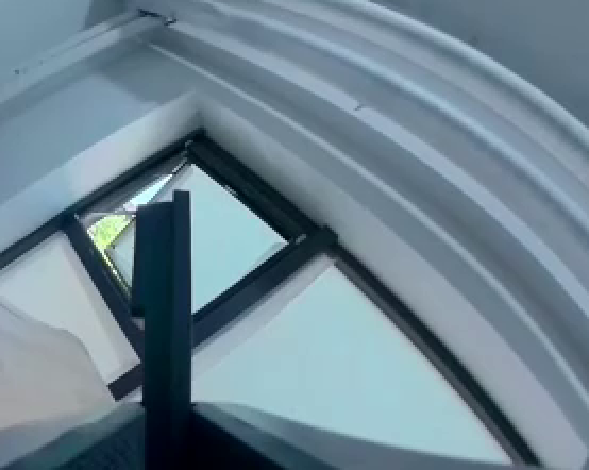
the depth at the spot at pixel (341, 192), in feet?
~4.0 feet.
Could you check if the spot at pixel (347, 262) is closer to the camera than 2.3 feet? (yes/no)
No.
How far from the spot at pixel (396, 237) is the spot at pixel (347, 262), in feet?
~1.0 feet.
So how far away from us is the spot at pixel (228, 179) in this picture, in feet?
~5.0 feet.
Give me the depth of the spot at pixel (177, 79). Measure in feet.
~5.0 feet.
Find the depth of the spot at pixel (377, 194). Measure in feet.
~4.1 feet.
Estimate how far from the lens the spot at pixel (396, 237) is. Measure in feet.
~3.8 feet.
